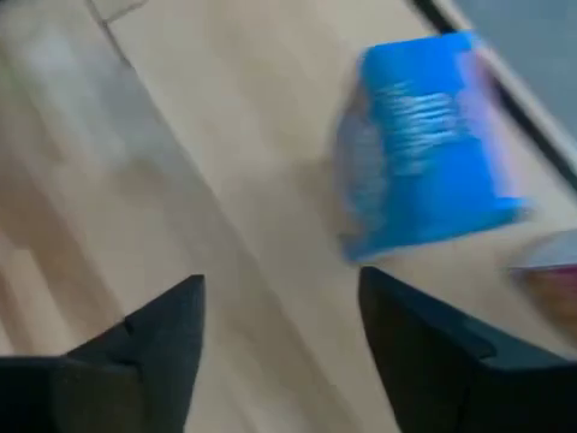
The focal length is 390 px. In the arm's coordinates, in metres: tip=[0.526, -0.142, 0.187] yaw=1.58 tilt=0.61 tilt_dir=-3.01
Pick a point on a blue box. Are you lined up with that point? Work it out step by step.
Blue box: pixel (430, 137)
Spot straight below the gripper: (281, 300)
Error right in the picture ≈ 0.046 m
Error up in the picture ≈ 0.045 m
Picture right, in the arm's axes = (cos(yaw), sin(yaw)) = (cos(1.58), sin(1.58)) = (-0.009, 1.000)
Picture up, in the arm's axes = (-sin(yaw), cos(yaw)) = (-1.000, -0.009)
Move = error right × picture right + error up × picture up = 0.046 × (-0.009, 1.000) + 0.045 × (-1.000, -0.009) = (-0.045, 0.046) m
Target = tip + move = (0.526, -0.142) + (-0.045, 0.046) = (0.481, -0.096) m
Length of the move = √((-0.045)² + 0.046²) = 0.064 m
Lined up (within 0.02 m)? 0.064 ≥ 0.02, so no
